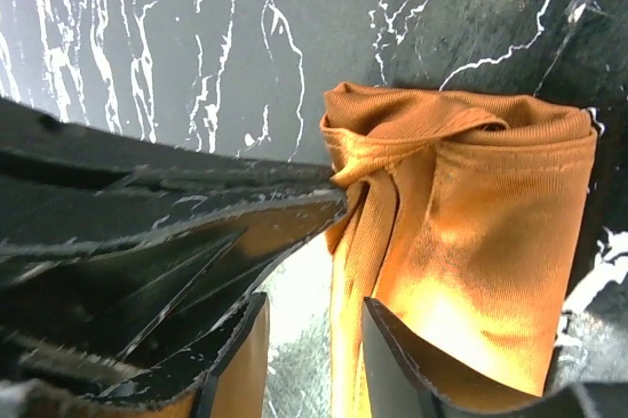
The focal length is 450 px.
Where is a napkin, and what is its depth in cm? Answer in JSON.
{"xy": [460, 252], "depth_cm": 14.1}
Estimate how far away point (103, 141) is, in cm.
10.7
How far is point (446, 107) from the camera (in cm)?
12.6
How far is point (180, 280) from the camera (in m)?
0.123
